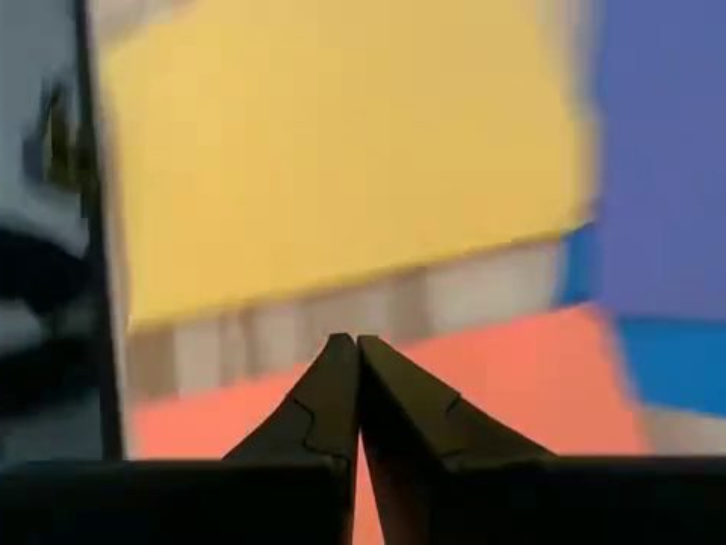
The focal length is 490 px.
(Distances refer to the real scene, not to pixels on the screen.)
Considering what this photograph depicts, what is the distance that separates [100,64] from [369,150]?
24.7 cm

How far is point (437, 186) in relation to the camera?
0.987 feet

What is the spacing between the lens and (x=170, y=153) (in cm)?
35.0

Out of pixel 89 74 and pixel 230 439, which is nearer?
pixel 230 439

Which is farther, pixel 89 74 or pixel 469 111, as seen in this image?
pixel 89 74

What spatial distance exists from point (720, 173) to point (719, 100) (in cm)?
3.9

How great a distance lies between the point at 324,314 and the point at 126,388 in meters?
0.156

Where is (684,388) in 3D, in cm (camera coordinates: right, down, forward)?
(15.9, 5.8, 25.9)

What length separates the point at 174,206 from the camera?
1.124ft

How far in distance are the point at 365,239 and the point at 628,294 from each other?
0.145 metres

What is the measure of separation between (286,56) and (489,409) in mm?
264

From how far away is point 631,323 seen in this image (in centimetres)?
26.8

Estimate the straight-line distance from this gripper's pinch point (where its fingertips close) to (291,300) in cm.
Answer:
21.0

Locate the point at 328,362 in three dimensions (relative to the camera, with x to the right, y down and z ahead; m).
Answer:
(-0.006, 0.016, 0.088)

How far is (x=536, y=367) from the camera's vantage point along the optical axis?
0.275 meters

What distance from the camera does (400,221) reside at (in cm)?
30.3

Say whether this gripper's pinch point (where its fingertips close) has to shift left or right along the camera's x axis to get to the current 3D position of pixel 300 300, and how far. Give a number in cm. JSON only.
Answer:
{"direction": "left", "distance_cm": 4.0}

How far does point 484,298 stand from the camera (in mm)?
287

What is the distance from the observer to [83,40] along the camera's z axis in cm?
39.3

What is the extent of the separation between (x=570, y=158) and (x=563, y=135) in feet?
0.046

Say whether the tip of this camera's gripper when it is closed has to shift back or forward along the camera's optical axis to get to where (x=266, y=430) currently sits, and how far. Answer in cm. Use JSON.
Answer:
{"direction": "back", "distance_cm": 4.7}

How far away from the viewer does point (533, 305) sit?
11.04 inches

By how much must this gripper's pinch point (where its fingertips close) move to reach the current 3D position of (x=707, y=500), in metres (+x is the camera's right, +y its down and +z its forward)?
(0.025, -0.003, -0.072)

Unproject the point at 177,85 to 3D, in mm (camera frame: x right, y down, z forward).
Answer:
(-140, -141, 359)
